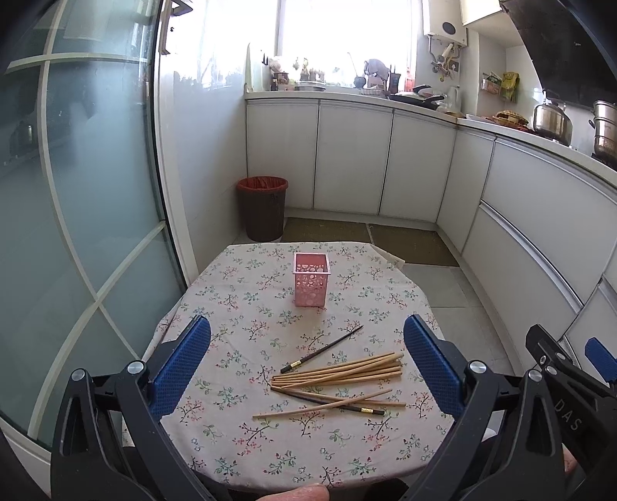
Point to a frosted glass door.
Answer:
(77, 193)

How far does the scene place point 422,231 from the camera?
4.708 feet

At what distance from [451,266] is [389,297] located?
814mm

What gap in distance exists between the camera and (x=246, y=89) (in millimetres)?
1029

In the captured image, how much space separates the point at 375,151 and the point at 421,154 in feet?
0.907

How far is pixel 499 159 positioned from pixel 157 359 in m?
1.176

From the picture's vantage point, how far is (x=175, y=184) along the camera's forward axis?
475mm

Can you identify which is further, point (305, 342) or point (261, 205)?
point (261, 205)

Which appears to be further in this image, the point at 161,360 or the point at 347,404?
the point at 347,404

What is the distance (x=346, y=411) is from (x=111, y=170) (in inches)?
22.36

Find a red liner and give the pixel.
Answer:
(263, 184)

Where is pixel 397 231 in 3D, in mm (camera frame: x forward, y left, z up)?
(1414, -549, 128)

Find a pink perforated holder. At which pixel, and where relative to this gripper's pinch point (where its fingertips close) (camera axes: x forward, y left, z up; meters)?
[311,284], offset (0.368, -0.004, -0.034)

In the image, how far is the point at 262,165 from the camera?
129.2 centimetres

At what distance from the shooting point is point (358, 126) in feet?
3.686

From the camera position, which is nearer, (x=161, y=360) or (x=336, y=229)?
(x=161, y=360)

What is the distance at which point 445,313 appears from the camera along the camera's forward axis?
2.800 ft

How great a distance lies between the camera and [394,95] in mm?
1184

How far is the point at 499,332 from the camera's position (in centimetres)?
71.5

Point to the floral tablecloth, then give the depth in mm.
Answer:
[239, 308], 515 mm

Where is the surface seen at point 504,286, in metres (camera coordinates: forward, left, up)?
(0.700, -0.778, -0.136)
